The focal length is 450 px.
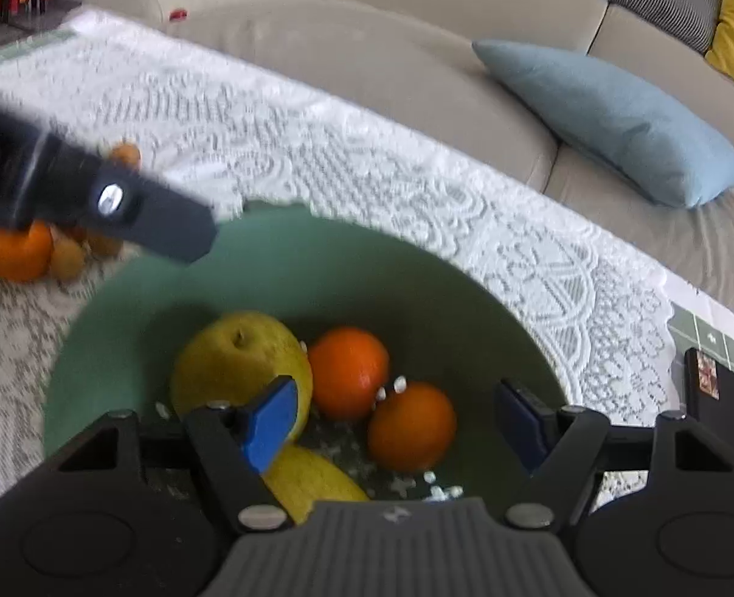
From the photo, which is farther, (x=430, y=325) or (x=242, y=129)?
(x=242, y=129)

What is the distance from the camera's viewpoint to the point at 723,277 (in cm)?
49.2

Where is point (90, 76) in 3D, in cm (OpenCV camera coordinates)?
(-35.0, -26.8, 44.3)

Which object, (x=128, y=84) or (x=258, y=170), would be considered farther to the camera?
(x=128, y=84)

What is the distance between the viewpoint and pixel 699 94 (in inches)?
33.40

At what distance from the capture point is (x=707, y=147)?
52.1 centimetres

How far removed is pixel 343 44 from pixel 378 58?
7.0 cm

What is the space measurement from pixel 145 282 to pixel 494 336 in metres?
0.156

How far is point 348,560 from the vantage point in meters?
0.047

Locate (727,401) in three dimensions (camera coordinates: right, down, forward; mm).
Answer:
(309, 94, 297)

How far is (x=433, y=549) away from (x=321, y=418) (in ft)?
0.601

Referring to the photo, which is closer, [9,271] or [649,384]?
[9,271]

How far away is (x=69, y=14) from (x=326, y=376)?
1043mm

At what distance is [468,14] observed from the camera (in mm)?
990

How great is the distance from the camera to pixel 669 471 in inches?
2.34

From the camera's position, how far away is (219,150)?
38.5 cm

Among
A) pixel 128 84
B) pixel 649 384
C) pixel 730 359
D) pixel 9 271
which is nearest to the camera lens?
pixel 9 271

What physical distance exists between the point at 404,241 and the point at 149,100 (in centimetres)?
38.3

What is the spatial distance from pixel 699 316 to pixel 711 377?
11.5 centimetres

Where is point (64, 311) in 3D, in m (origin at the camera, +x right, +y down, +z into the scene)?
(-0.184, 0.010, 0.233)

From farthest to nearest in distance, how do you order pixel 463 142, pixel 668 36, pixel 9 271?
pixel 668 36 → pixel 463 142 → pixel 9 271

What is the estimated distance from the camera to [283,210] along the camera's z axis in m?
0.207

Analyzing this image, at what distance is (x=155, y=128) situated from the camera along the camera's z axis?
38.8cm
